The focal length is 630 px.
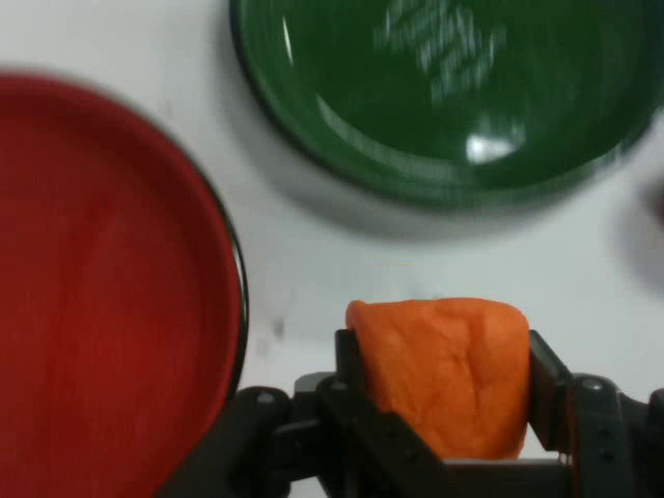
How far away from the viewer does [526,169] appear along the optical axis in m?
0.32

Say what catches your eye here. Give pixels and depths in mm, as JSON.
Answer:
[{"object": "red plate", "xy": [104, 301], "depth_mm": 295}, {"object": "orange fruit", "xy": [443, 374], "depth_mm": 154}, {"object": "white table", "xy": [311, 281], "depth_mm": 316}, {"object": "green plate", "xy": [436, 93], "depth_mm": 337}]

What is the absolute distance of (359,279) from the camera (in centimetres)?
31.7

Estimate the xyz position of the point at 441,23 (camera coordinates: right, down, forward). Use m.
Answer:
(0.060, -0.124, 0.347)

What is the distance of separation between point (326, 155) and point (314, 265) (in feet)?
0.19

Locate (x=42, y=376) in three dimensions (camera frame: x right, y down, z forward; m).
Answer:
(-0.132, 0.058, 0.288)

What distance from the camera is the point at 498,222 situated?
12.83 inches

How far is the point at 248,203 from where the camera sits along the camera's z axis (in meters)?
0.33

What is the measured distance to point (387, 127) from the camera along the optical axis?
1.083 ft

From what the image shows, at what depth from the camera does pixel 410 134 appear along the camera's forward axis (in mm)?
329

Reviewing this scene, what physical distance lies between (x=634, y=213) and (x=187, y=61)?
255 mm

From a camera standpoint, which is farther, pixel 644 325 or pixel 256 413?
pixel 644 325

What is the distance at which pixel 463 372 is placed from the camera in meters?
0.15

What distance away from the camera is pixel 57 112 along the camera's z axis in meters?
0.30

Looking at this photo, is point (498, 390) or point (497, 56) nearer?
point (498, 390)

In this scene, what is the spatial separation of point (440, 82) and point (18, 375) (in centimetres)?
25.4

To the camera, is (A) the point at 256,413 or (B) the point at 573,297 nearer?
(A) the point at 256,413
